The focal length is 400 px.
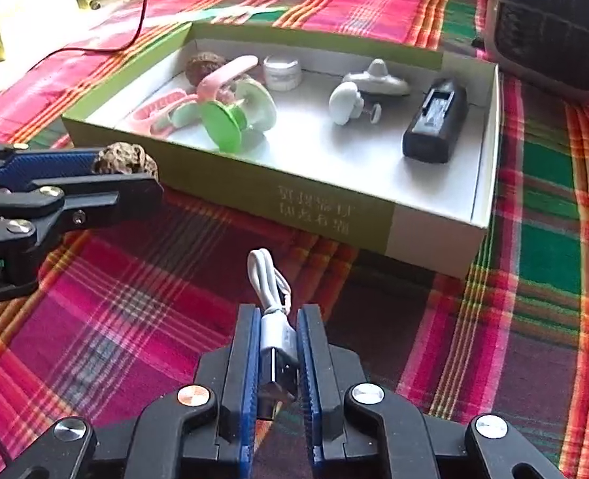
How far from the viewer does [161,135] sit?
238mm

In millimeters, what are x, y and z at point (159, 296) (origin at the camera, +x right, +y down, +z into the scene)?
(-60, 26, 173)

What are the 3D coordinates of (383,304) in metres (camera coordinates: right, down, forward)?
(0.037, 0.027, 0.164)

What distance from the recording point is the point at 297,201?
17.3 centimetres

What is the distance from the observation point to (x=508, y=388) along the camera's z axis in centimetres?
13.5

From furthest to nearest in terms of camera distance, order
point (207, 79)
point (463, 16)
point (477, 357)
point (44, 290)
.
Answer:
1. point (463, 16)
2. point (207, 79)
3. point (44, 290)
4. point (477, 357)

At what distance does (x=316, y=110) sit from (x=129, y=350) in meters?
0.18

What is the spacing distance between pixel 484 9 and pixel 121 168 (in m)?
0.45

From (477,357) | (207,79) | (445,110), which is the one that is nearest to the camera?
(477,357)

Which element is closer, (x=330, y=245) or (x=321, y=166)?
(x=330, y=245)

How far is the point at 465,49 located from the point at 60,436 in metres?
0.37

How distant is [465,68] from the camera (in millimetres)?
226

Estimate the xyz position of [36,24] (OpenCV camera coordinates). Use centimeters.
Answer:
(-36.0, -29.8, 42.1)

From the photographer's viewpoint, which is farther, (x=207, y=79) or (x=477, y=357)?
(x=207, y=79)

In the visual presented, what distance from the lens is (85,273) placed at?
183 millimetres

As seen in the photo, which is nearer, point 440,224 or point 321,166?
point 440,224

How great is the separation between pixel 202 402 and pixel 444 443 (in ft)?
0.16

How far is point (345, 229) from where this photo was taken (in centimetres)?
17.3

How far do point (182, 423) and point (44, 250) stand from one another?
6.0 cm

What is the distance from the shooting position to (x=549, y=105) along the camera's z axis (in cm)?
24.8

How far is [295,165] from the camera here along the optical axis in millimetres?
218

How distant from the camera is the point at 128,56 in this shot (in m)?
0.34

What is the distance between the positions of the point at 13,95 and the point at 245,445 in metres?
0.43
